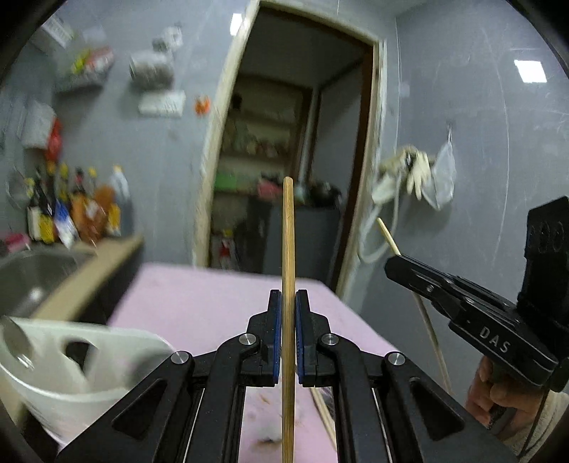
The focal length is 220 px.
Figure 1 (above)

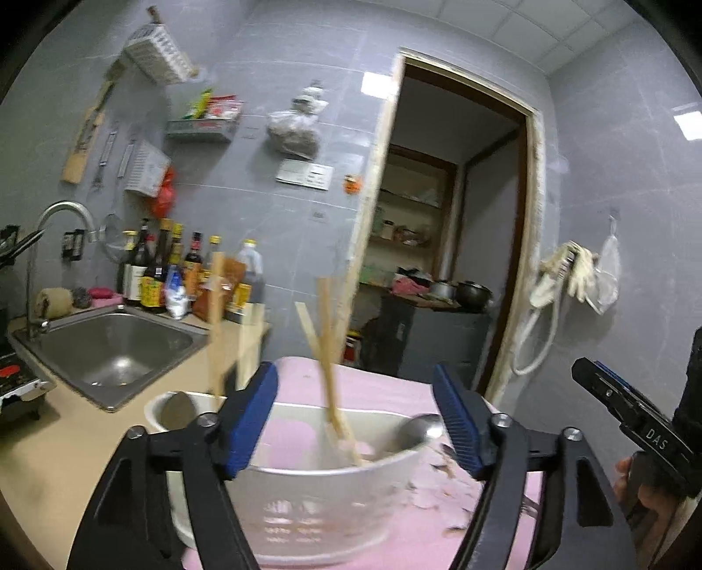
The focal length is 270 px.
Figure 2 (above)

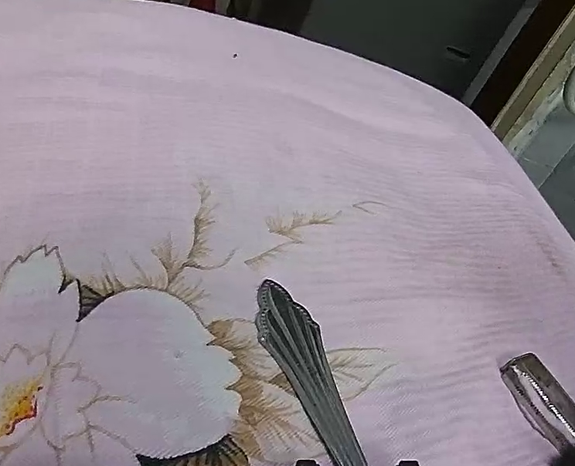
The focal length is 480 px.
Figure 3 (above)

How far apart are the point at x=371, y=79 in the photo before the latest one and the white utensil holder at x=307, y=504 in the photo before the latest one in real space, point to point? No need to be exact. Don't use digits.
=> Forty-six inches.
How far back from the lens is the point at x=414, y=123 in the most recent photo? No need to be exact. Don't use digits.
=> Eleven inches.
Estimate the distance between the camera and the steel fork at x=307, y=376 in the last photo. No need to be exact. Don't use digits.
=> Five inches.
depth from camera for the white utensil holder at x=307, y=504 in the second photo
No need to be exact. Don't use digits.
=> Five inches.
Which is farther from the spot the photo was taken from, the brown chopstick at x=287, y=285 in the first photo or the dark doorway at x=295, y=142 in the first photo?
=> The dark doorway.
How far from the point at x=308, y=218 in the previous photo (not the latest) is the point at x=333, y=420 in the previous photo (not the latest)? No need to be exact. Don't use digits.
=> Twenty-nine inches.
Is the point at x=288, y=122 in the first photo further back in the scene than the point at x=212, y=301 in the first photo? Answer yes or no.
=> Yes.
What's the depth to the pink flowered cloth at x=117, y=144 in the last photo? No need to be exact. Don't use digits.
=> Seven inches.
